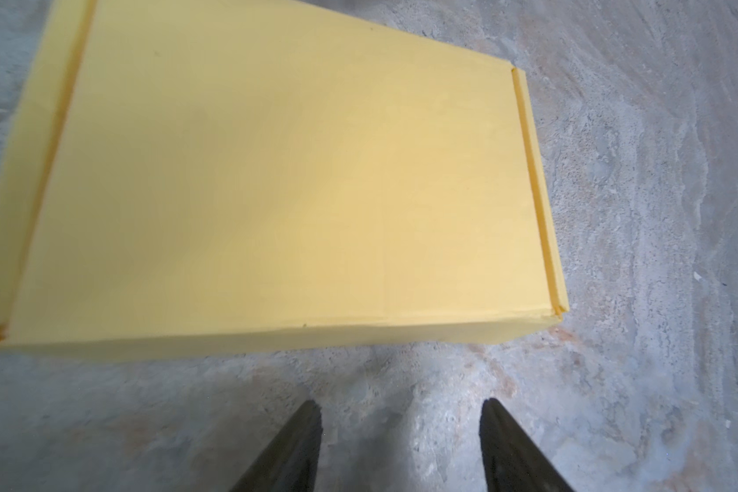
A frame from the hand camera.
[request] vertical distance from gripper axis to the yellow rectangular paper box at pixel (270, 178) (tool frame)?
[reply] up: 65 mm
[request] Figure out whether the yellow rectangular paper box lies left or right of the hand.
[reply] left
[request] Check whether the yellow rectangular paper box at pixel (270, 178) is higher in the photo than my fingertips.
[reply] yes
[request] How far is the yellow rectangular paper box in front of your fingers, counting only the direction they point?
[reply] 27 mm
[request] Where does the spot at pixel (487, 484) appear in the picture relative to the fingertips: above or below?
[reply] below
